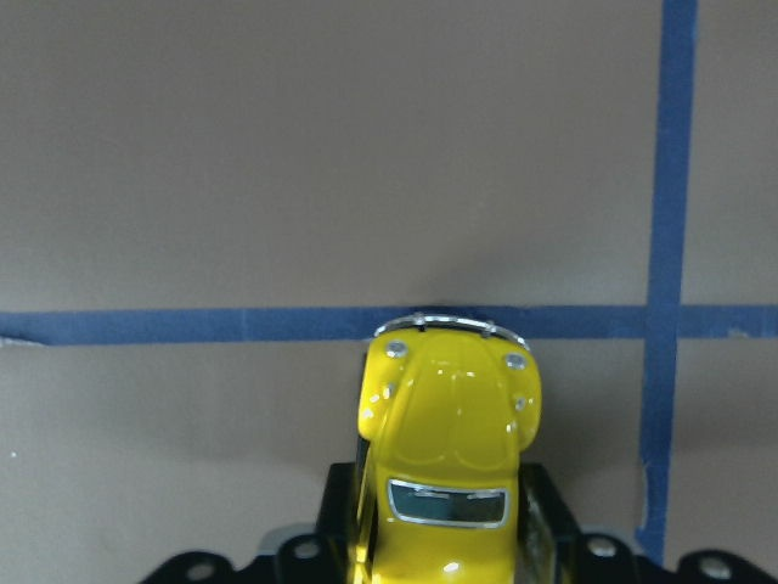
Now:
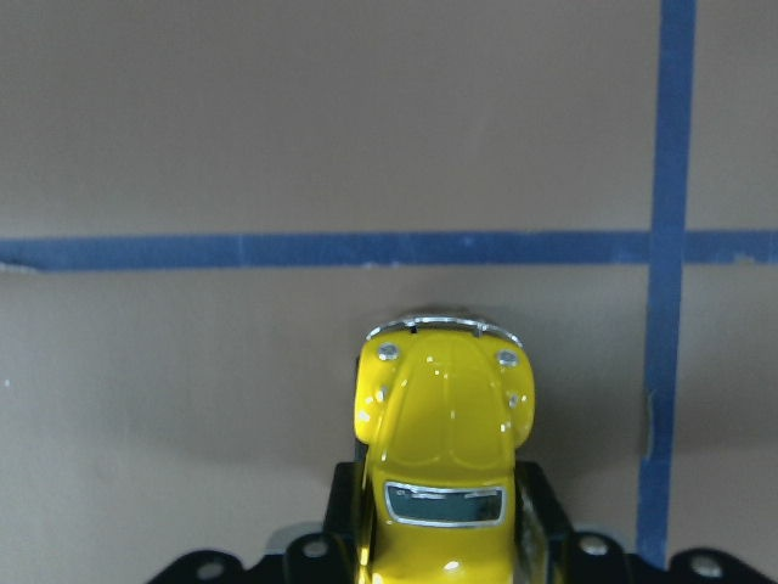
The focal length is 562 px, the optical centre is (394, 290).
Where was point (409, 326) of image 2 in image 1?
moved
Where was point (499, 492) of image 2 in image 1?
moved
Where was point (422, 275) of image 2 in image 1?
hidden
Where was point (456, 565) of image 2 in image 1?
moved
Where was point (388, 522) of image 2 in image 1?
moved
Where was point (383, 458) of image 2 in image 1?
moved
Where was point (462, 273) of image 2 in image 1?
hidden
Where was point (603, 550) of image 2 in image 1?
on the gripper
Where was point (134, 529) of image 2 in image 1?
out of view
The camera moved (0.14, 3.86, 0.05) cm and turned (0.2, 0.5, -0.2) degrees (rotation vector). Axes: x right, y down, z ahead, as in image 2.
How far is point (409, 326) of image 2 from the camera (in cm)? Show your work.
Match in image 1: it moved, so can't triangulate
Estimated depth ≈ 15.9 cm
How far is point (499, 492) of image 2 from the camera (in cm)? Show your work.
Match in image 1: it moved, so can't triangulate
Estimated depth ≈ 13.3 cm
